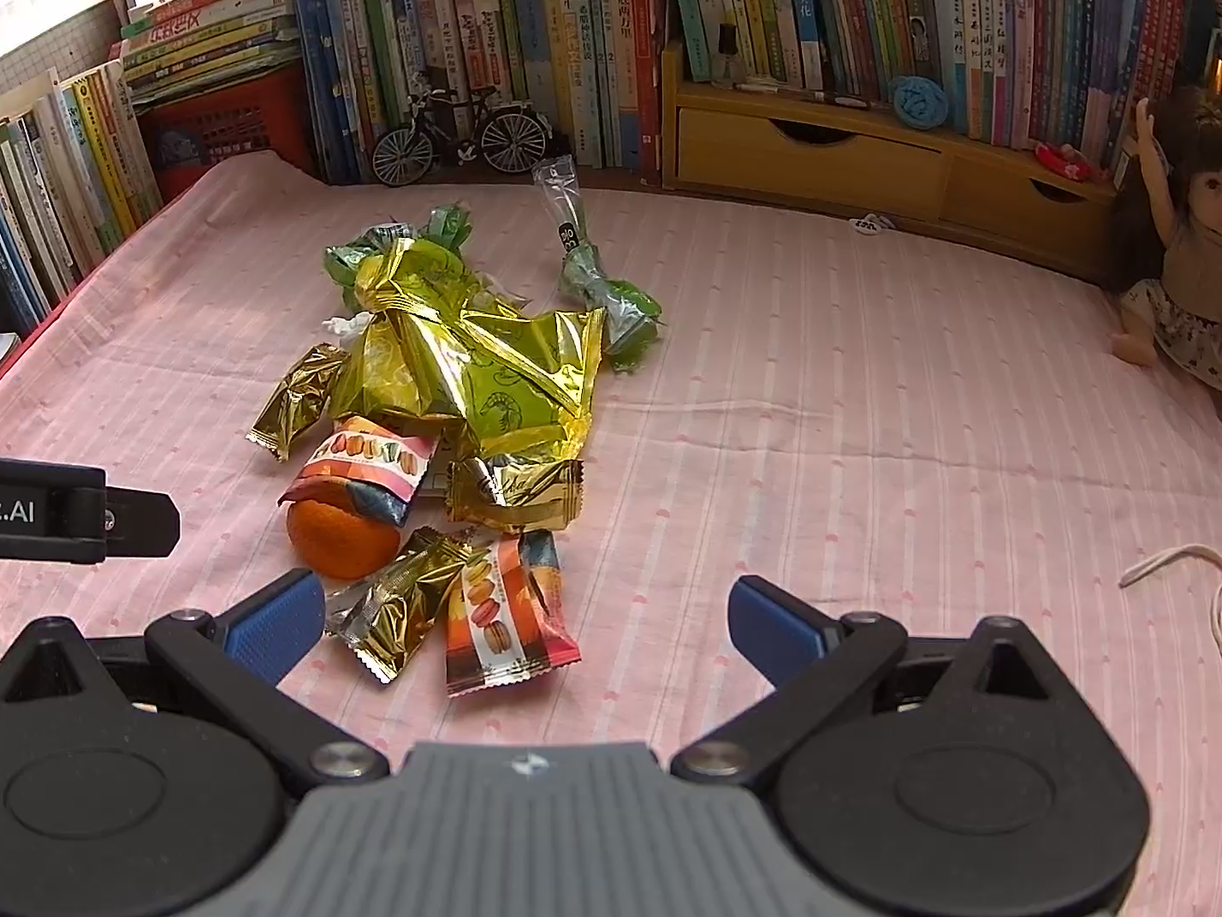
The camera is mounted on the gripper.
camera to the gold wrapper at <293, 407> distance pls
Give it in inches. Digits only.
13.7
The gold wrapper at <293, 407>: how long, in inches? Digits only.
2.9
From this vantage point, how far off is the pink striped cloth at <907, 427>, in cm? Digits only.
33.2
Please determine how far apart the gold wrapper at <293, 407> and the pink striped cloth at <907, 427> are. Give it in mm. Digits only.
359
